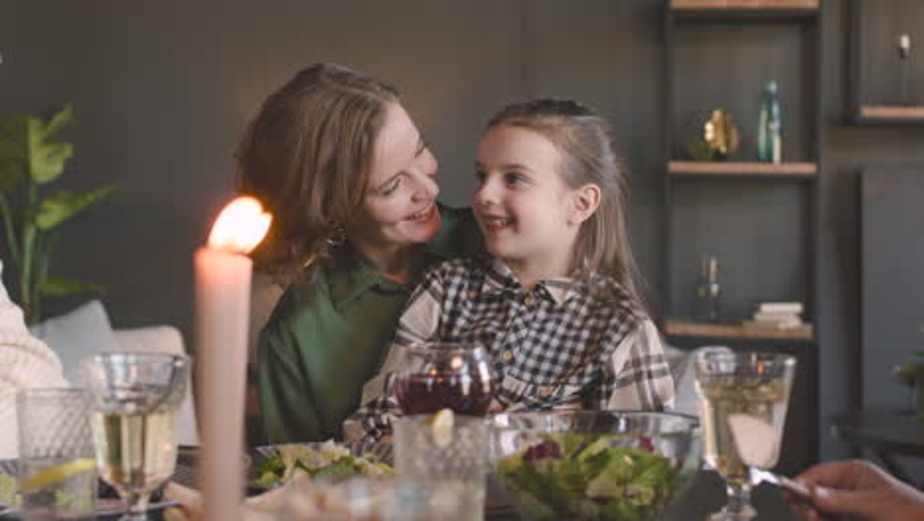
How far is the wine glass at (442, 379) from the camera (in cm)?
116.2
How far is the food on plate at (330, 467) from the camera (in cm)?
126.2
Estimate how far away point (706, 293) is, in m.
4.39
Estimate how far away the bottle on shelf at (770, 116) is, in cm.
428.9
